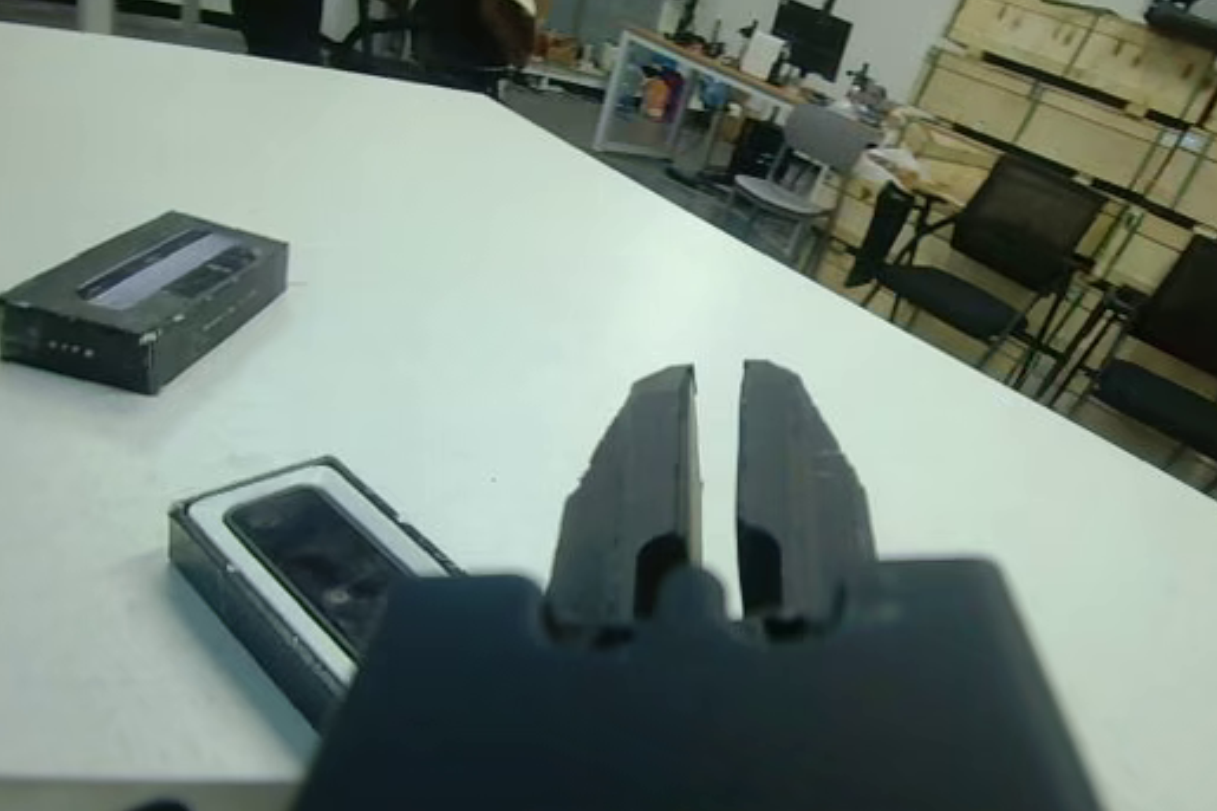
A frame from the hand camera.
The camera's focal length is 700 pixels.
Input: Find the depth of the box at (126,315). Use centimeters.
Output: 25.3 cm
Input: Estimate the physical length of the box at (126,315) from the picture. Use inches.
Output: 4.4 in
